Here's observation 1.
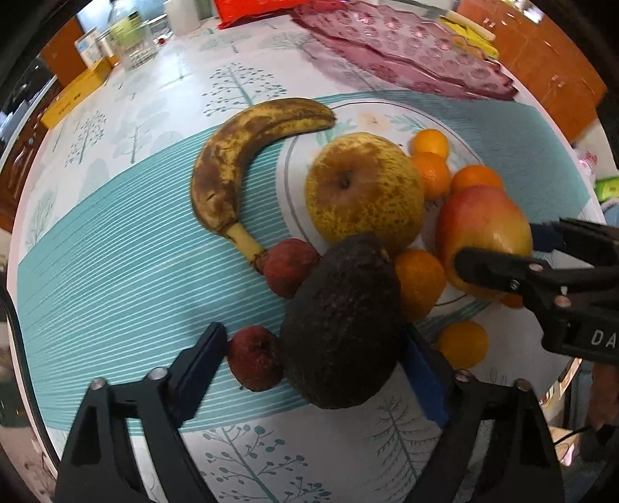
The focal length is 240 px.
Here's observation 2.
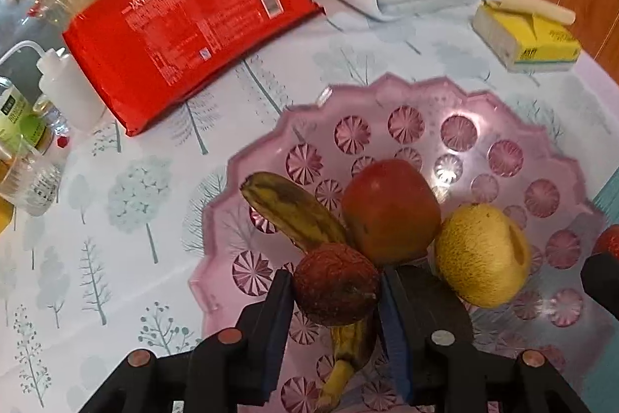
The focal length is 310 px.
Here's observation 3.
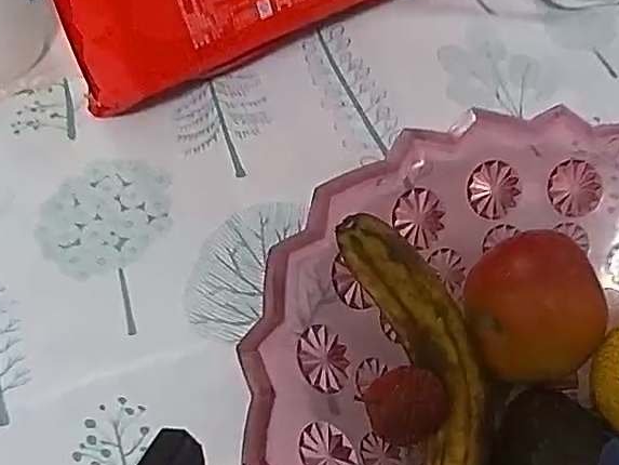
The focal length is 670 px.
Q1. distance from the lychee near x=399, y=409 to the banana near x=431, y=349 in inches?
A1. 1.2

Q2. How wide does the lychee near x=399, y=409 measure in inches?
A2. 1.3

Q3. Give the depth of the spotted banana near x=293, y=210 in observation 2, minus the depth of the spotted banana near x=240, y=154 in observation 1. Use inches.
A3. 1.4

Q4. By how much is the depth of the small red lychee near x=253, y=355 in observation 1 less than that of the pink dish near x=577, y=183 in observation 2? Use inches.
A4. 2.7

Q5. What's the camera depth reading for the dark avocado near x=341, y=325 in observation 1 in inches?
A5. 3.2

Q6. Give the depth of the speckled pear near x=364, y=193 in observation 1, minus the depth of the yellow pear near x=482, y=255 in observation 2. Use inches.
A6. -2.0

